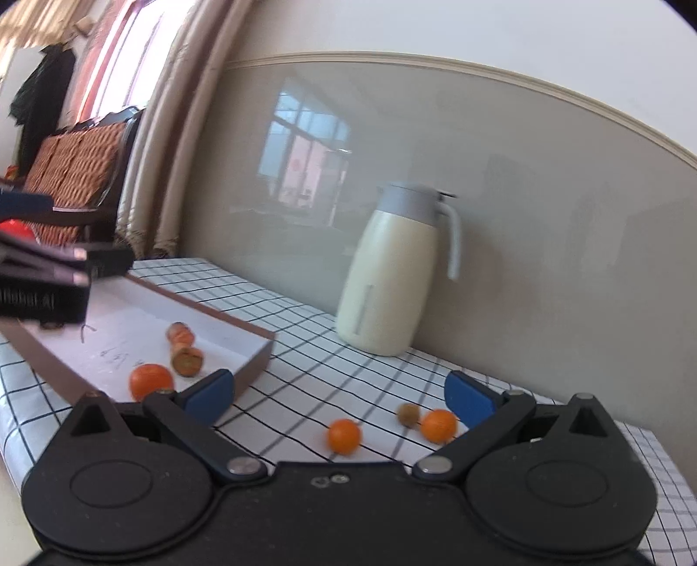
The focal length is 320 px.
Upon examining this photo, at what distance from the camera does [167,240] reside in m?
0.77

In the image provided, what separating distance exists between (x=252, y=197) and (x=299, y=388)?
1.713 ft

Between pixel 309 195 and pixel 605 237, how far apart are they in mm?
600

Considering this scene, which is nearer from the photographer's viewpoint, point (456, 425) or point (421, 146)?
point (456, 425)

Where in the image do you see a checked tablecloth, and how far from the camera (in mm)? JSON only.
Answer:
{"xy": [305, 331], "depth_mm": 533}

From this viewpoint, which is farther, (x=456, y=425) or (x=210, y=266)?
(x=210, y=266)

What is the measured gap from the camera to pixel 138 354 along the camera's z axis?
0.31m

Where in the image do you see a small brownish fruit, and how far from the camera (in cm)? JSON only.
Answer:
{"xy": [408, 415], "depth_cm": 33.4}

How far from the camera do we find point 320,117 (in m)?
0.64

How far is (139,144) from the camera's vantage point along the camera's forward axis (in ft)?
2.20

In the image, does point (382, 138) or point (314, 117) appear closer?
point (382, 138)

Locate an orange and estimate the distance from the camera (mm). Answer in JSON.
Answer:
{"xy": [150, 381], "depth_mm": 237}

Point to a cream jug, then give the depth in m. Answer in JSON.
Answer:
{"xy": [392, 270], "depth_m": 0.481}

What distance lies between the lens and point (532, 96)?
1.485 feet

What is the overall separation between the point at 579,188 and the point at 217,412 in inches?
24.77

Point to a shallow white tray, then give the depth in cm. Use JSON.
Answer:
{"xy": [257, 354], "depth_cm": 32.4}

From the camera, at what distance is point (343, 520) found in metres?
0.04

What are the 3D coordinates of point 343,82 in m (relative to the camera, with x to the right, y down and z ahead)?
(0.005, -0.472, 0.606)

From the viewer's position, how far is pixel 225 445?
6.2cm

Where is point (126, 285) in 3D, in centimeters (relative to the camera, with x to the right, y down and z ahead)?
(-31.8, -1.5, 40.6)

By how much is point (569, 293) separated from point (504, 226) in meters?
0.17

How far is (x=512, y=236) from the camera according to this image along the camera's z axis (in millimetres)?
510
